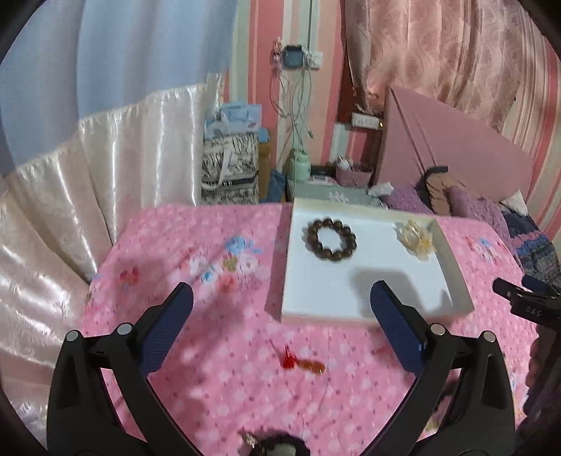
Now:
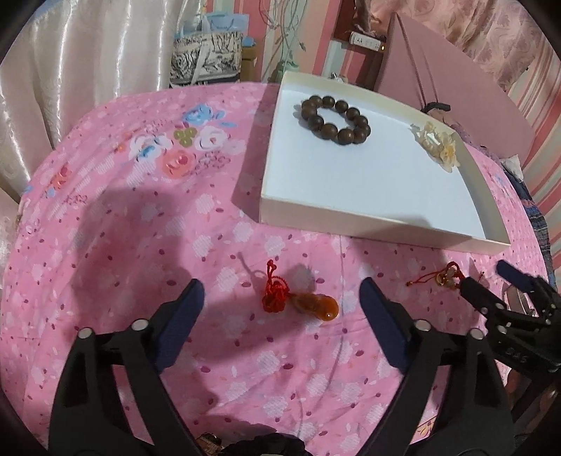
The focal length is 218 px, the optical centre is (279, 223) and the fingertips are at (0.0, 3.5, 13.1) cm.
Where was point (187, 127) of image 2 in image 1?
[231, 256]
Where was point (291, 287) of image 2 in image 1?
[298, 356]
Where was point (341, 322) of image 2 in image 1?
[326, 375]
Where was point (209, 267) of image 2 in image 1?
[253, 346]
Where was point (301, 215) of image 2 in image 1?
[304, 320]
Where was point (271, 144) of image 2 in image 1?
[287, 269]
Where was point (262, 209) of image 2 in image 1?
[282, 318]
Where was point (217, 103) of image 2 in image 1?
[248, 234]
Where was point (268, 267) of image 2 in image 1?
[285, 348]
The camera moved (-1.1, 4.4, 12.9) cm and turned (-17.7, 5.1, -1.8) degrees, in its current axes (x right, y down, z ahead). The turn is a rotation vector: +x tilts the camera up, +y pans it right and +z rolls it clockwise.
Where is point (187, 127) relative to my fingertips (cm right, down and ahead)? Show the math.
In image 1: (231, 256)
Lens distortion: too large to triangulate
Depth ≈ 18.9 cm
Right of the camera ≈ -9.2 cm
Down from the camera ≈ -9.7 cm
Offset = (right, down, depth) - fingertips = (-9.2, -9.7, 18.9) - (0.0, 3.5, 13.1) = (-9.2, -13.2, 5.8) cm
Is that point where the fingertips would close? no
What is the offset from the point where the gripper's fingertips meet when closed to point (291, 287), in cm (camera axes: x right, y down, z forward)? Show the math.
In image 1: (298, 356)
Lens distortion: too large to triangulate
Depth ≈ 14.3 cm
Right of the camera = (x - centre x) × depth / focal length = (291 - 279) × 14.3 / 218 = 0.8 cm
Down from the camera = (y - centre y) × depth / focal length = (287 - 223) × 14.3 / 218 = 4.2 cm
Offset = (right, down, depth) - fingertips = (0.8, 4.2, 14.3) - (0.0, 3.5, 13.1) = (0.8, 0.7, 1.2) cm
Is that point where the fingertips would close? maybe
